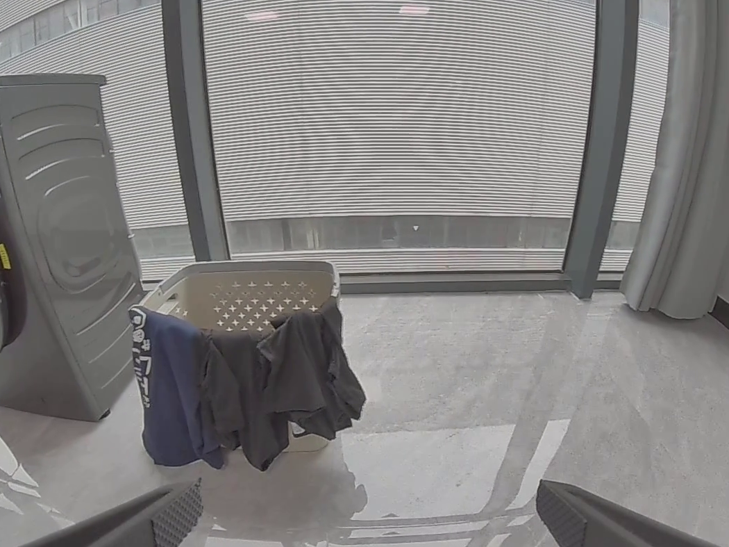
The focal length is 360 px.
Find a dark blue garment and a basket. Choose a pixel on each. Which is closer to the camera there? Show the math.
Dark blue garment: at (166, 343), depth ≈ 56.9 cm
Basket: at (241, 294), depth ≈ 83.2 cm
Depths: 56.9 < 83.2
Closer: dark blue garment
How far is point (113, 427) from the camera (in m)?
0.795
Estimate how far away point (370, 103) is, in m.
1.161
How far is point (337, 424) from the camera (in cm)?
67.4
